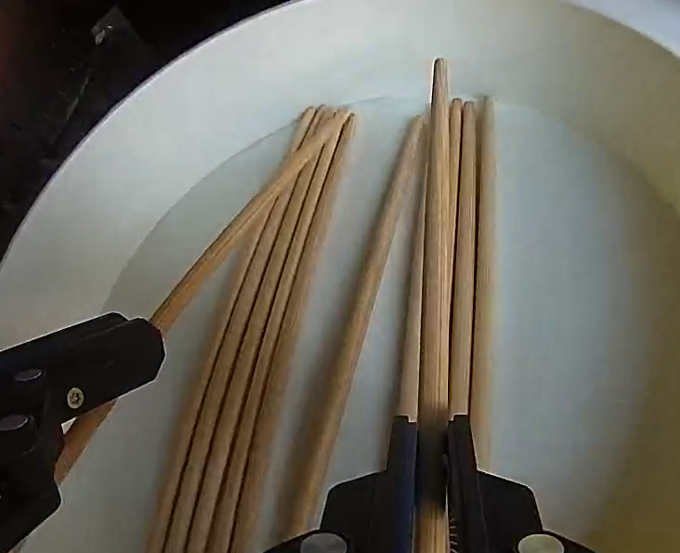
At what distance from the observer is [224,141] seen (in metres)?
0.265

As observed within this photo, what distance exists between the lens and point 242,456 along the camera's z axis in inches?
7.48

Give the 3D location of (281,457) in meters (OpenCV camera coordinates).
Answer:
(-0.021, 0.061, 0.188)

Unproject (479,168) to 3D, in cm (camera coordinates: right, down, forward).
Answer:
(5.2, -4.1, 21.1)

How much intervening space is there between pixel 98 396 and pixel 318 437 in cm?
7.4

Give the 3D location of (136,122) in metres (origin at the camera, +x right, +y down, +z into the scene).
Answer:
(-0.093, -0.069, 0.240)

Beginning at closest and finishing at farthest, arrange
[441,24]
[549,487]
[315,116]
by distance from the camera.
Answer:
[549,487]
[441,24]
[315,116]

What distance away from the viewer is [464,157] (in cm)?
21.4

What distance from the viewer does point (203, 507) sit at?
0.602ft

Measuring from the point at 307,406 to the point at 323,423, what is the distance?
0.42 inches

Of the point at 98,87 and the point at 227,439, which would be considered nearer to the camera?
the point at 227,439

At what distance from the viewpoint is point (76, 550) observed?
19.7 cm

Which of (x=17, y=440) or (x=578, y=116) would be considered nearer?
(x=17, y=440)

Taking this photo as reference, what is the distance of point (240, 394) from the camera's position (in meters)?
0.201

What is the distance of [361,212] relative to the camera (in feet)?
0.738

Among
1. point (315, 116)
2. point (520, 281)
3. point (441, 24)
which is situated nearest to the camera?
point (520, 281)

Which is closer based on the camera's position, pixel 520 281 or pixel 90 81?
pixel 520 281

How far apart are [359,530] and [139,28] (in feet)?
1.625

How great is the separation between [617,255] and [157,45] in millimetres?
391

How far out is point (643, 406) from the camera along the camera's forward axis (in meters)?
0.152

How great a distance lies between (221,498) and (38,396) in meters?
0.092

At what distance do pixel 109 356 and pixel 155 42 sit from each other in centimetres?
36.5

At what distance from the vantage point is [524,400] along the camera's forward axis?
16.8 cm
